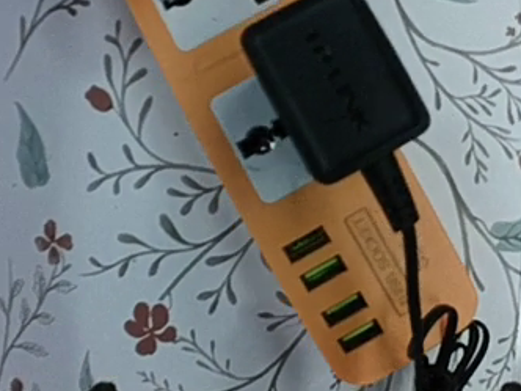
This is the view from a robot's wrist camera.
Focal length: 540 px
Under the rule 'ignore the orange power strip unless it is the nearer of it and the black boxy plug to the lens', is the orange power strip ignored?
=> yes
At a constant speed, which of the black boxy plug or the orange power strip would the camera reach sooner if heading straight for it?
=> the black boxy plug
